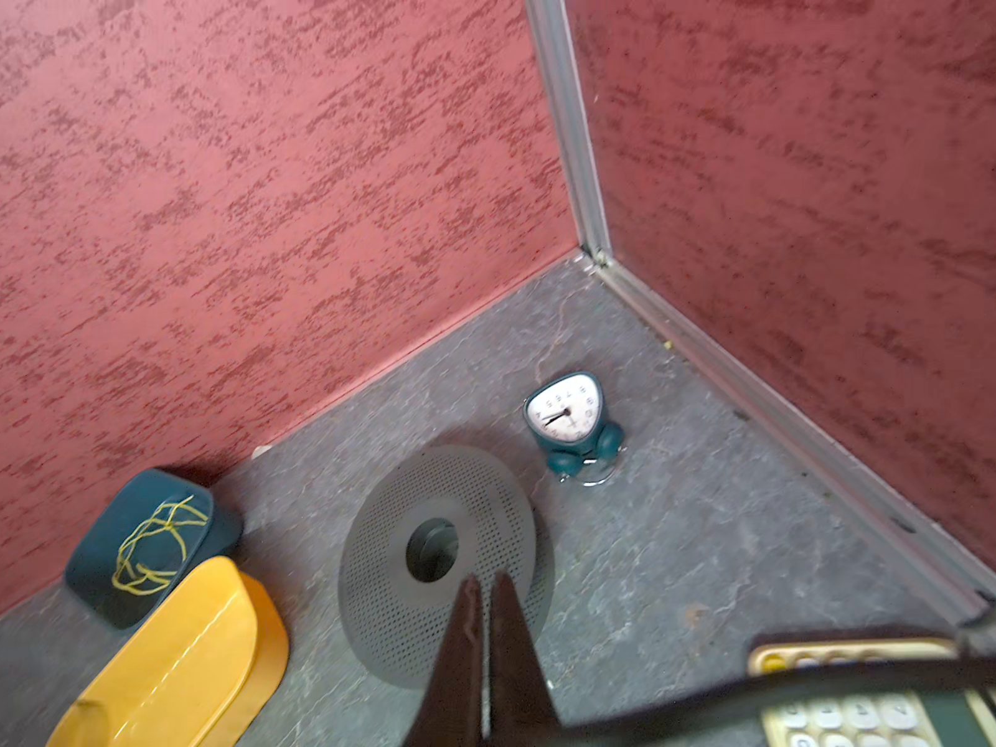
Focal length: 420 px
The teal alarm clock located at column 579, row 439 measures 7 cm across.
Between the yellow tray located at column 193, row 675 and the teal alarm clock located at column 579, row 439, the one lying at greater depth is the yellow tray.
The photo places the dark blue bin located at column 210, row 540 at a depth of 52 cm.
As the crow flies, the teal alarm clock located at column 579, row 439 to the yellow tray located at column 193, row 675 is 50 cm.
